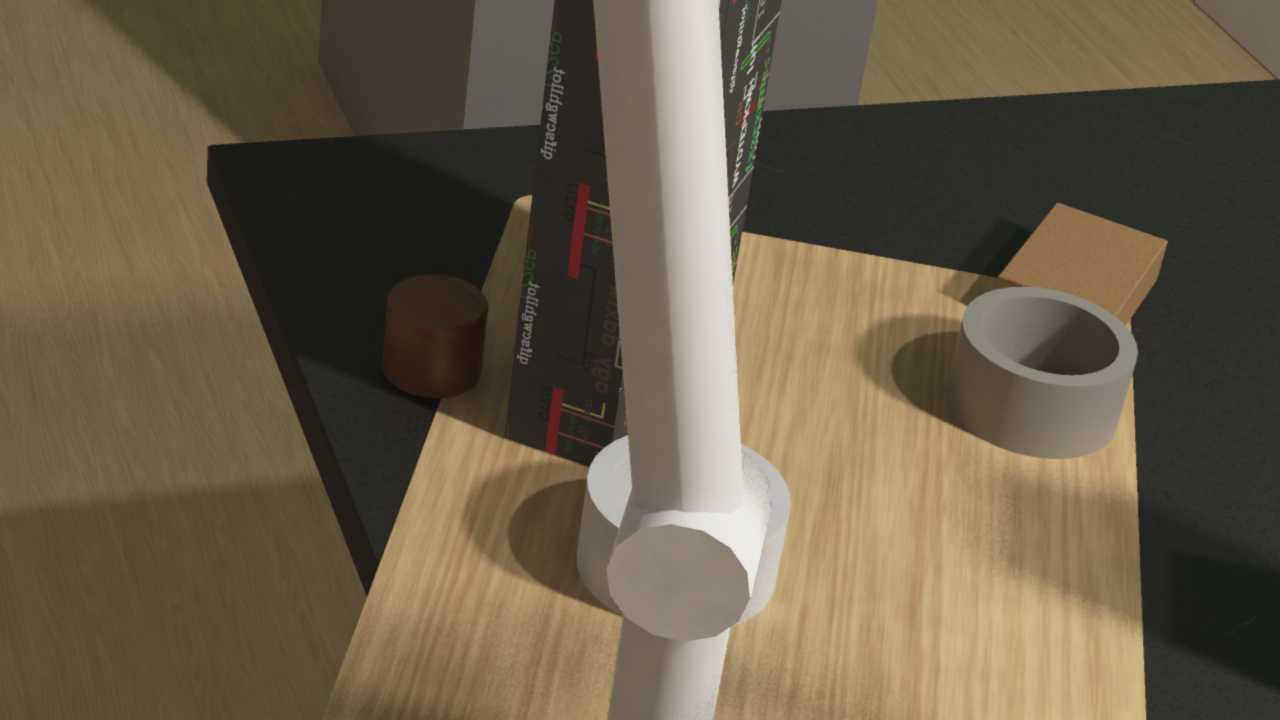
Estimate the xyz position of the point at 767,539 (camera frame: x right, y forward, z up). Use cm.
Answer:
(6.0, 118.6, -8.5)

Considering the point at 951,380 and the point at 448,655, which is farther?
the point at 951,380

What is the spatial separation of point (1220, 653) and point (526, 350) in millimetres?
375

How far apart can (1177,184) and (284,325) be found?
60.7 cm

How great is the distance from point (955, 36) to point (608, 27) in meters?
2.51

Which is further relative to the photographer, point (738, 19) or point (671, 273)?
point (738, 19)

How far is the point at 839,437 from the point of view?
134.6cm

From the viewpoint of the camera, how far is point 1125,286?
57.30 inches

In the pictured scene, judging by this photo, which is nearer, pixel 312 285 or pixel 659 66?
pixel 659 66

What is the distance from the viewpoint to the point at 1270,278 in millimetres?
1543

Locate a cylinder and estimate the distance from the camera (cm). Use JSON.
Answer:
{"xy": [434, 336], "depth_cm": 130.6}

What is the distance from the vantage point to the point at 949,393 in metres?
1.38

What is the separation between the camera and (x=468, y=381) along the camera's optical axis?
1.33 m

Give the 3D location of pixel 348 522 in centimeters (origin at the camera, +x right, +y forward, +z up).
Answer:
(-14.5, 125.6, -8.1)

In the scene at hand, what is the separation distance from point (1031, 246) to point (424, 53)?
119.1cm

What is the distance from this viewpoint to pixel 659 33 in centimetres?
81.9

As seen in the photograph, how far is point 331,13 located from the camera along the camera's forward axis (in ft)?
9.57

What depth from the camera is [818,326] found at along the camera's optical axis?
1.43m
